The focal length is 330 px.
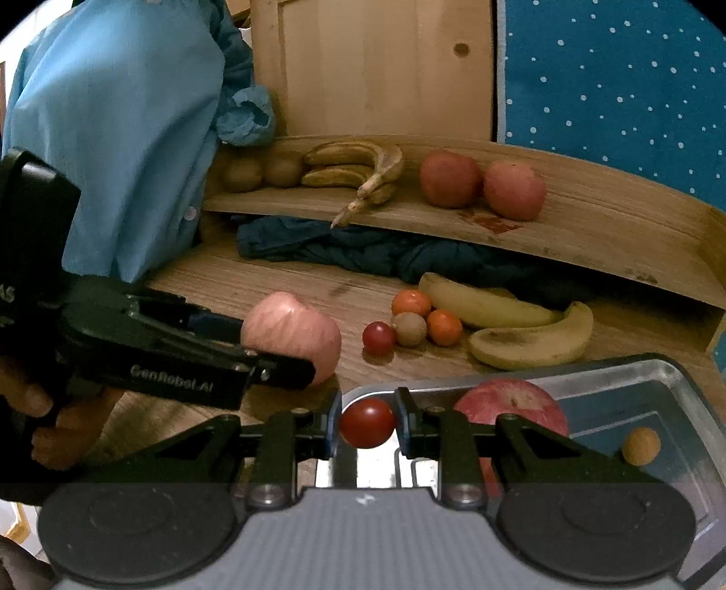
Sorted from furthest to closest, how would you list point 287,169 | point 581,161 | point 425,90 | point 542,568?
point 287,169, point 425,90, point 581,161, point 542,568

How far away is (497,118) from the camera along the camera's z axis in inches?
12.66

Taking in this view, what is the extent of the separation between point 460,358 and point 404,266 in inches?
4.75

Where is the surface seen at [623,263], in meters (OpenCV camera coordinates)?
(0.234, -0.046, 0.237)

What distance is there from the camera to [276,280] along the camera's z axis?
1.184ft

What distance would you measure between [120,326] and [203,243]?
0.389 meters

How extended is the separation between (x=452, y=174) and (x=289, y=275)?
0.672ft

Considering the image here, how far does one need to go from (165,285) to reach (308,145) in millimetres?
260

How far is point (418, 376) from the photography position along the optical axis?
9.43 inches

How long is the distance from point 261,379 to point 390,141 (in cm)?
32.8

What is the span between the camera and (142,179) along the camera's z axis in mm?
316

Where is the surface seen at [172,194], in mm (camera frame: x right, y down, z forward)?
(-249, -154, 362)

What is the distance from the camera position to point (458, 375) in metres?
0.236

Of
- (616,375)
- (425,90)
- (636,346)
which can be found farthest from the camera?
(425,90)

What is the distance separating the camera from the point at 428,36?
0.934 ft

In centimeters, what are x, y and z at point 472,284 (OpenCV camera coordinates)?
(10.9, -3.1, 33.2)

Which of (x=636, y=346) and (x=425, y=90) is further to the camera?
(x=425, y=90)

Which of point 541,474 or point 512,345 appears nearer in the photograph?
point 541,474

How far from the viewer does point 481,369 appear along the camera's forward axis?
240 mm

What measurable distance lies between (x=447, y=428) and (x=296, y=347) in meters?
0.116

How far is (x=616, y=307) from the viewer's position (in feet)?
0.937

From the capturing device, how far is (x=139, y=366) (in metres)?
0.106
